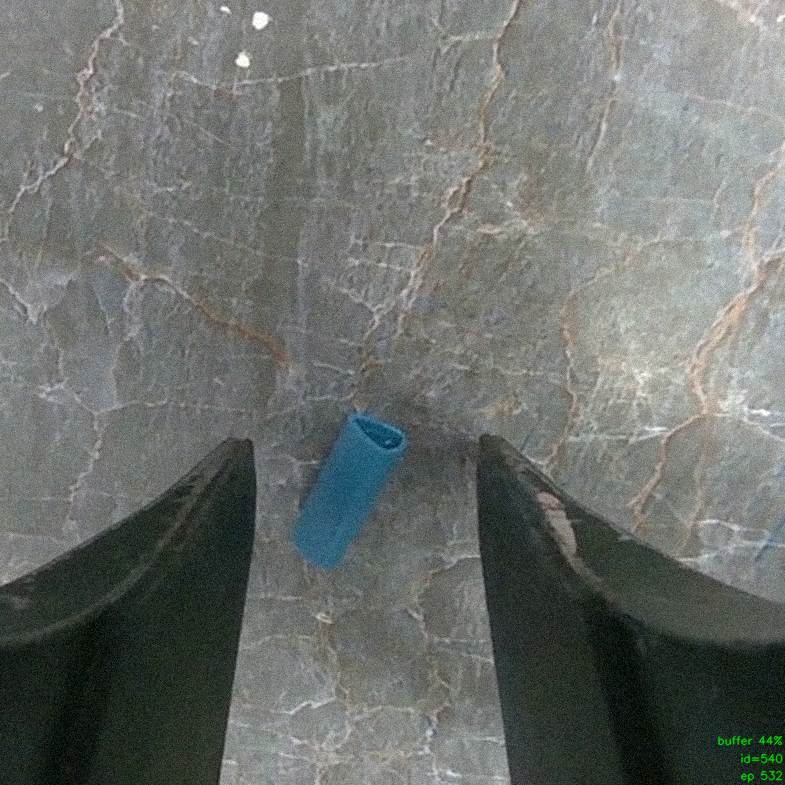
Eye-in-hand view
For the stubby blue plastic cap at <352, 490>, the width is 1.3 cm.
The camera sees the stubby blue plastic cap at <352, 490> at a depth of 15.3 cm.
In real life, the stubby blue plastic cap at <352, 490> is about 3.4 cm long.
